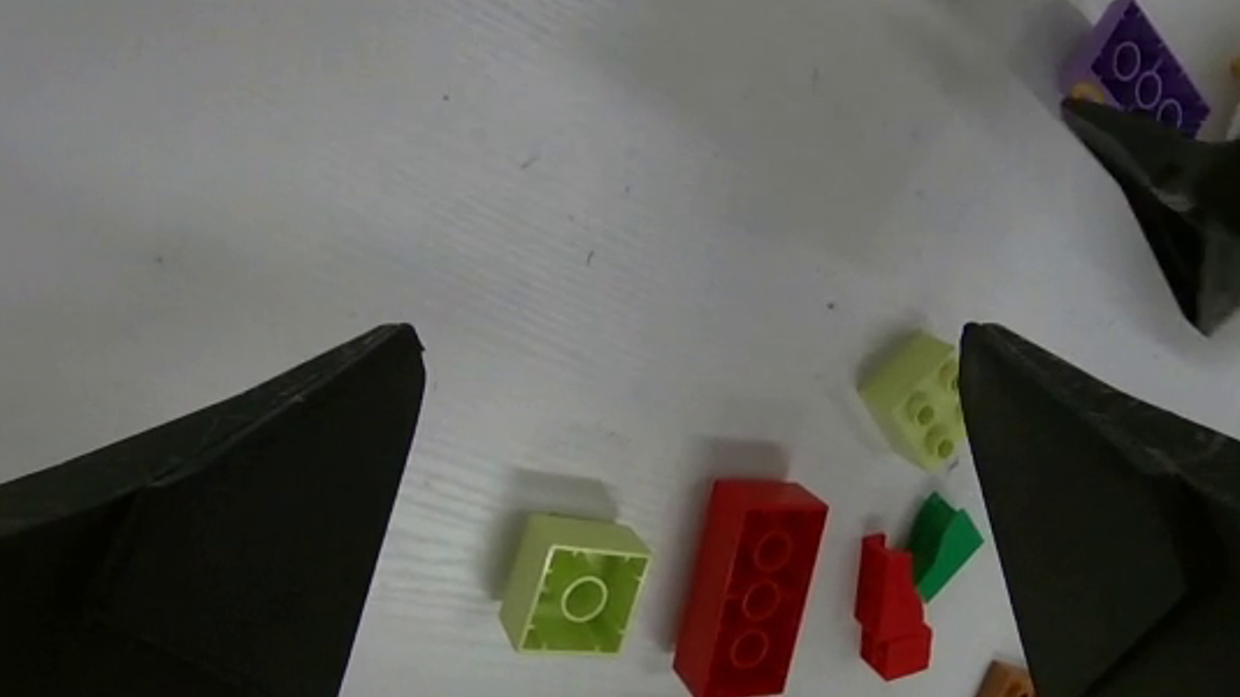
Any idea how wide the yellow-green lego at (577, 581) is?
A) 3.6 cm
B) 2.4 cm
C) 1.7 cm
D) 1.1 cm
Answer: A
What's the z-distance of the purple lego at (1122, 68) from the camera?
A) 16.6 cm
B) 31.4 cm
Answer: B
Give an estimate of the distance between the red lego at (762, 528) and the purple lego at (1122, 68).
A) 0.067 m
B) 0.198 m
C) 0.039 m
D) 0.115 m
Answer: B
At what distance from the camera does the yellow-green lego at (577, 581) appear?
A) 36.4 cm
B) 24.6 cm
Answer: B
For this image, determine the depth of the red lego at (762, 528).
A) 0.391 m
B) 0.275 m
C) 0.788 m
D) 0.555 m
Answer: B
